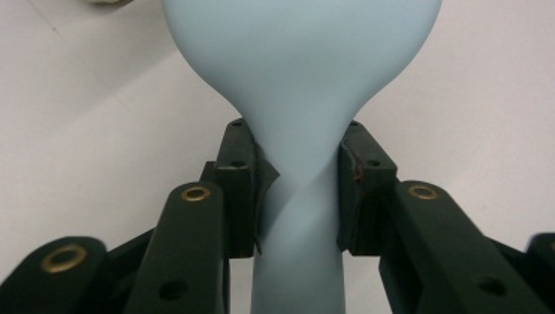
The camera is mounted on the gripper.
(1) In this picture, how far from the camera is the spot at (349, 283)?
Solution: 0.158 m
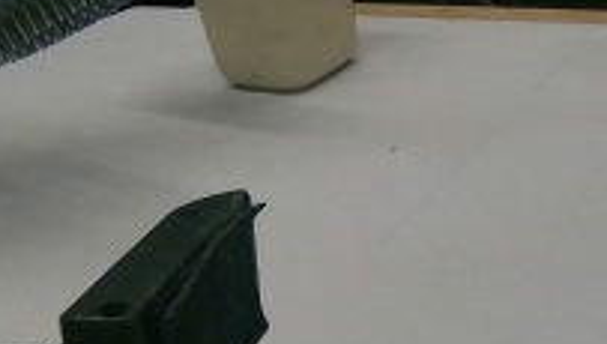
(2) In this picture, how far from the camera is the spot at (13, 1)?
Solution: 0.316 m
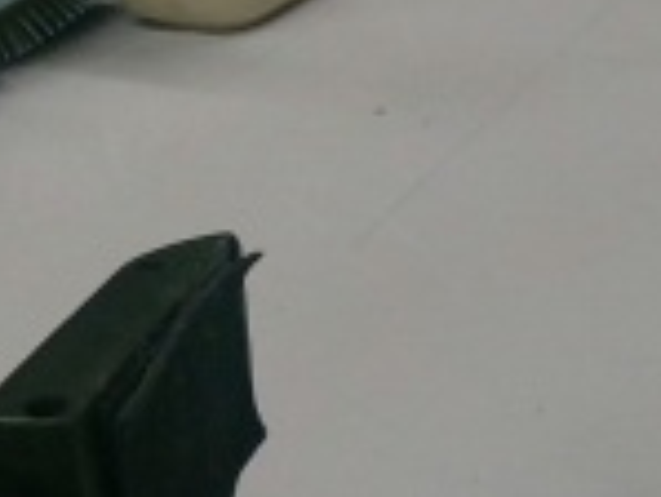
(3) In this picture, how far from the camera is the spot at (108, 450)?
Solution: 0.074 m
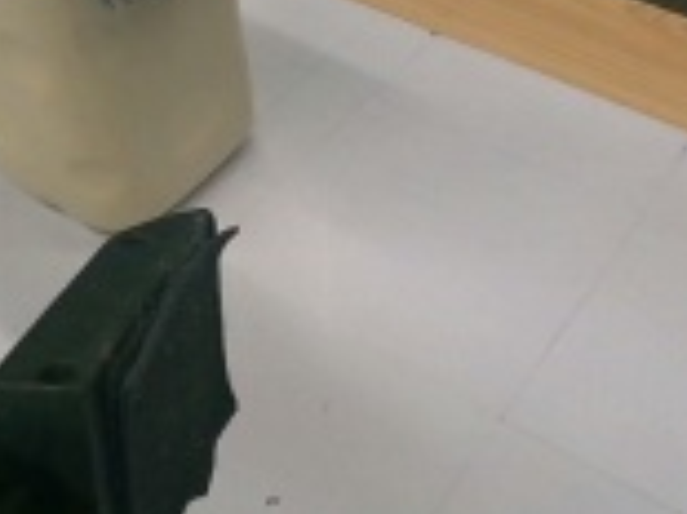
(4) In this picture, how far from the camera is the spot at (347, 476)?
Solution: 0.281 m
